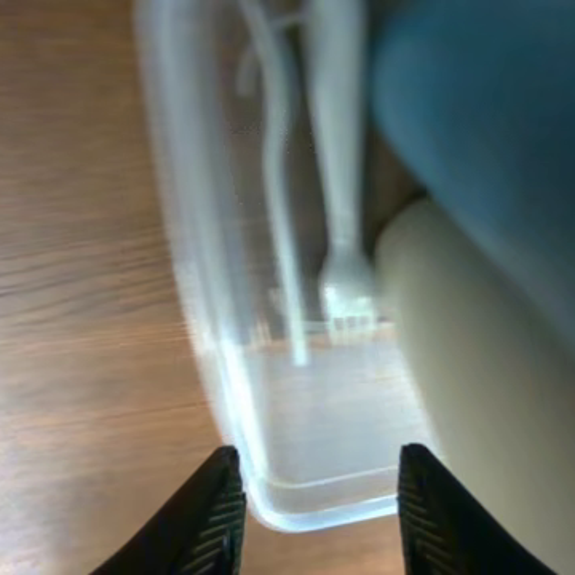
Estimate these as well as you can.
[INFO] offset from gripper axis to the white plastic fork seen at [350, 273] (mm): right 12, down 31
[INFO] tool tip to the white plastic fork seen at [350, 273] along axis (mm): 157
